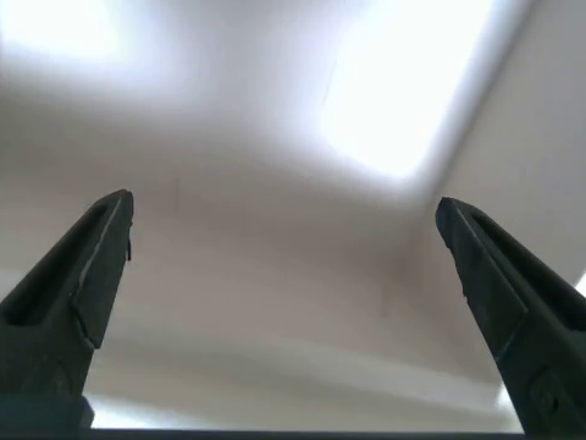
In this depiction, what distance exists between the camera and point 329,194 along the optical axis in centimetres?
31.1

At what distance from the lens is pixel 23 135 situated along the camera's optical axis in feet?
0.87

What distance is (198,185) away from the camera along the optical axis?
29.4 centimetres

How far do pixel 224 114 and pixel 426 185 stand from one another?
0.16m

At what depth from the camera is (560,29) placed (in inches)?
9.26

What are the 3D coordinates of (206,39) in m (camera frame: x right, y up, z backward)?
(-0.056, 0.117, -0.255)

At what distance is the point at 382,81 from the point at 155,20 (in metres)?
0.15

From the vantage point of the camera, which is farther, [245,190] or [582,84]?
[245,190]

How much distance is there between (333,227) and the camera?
322 mm

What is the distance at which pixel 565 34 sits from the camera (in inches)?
9.13

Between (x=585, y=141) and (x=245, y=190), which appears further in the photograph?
(x=245, y=190)

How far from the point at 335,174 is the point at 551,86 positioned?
138 millimetres

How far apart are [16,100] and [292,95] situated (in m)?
0.19

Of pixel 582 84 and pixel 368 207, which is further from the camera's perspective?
pixel 368 207

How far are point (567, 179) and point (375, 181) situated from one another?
12.4 cm

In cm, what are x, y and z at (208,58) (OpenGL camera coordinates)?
(-5.7, 10.7, -26.0)

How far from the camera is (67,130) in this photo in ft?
0.88

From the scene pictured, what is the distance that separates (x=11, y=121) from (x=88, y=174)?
0.200ft

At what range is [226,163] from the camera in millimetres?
291

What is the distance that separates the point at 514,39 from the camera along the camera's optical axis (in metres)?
0.27

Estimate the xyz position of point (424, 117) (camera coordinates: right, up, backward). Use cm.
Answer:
(9.2, 7.3, -29.3)
